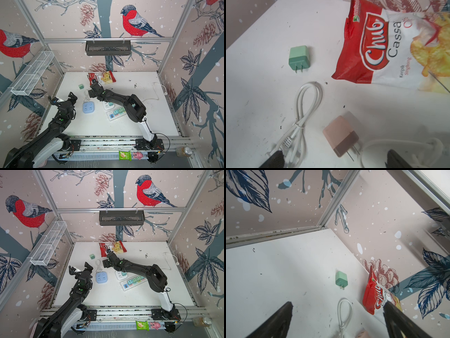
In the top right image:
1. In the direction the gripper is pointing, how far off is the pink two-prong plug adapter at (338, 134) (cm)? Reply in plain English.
Depth-wise, along the approach, the pink two-prong plug adapter at (338, 134) lies in front of the fingers by 7.0 cm.
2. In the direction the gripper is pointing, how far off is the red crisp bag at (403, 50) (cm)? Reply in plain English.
Depth-wise, along the approach, the red crisp bag at (403, 50) lies in front of the fingers by 15.3 cm.
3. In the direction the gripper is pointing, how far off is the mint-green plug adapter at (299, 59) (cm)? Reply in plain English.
Depth-wise, along the approach, the mint-green plug adapter at (299, 59) lies in front of the fingers by 19.2 cm.
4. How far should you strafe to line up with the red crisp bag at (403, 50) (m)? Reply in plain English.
The arm's lateral step to align the jaws with the red crisp bag at (403, 50) is 0.125 m right.
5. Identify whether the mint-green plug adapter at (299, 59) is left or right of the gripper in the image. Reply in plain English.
To reach the mint-green plug adapter at (299, 59), the hand has to go left.
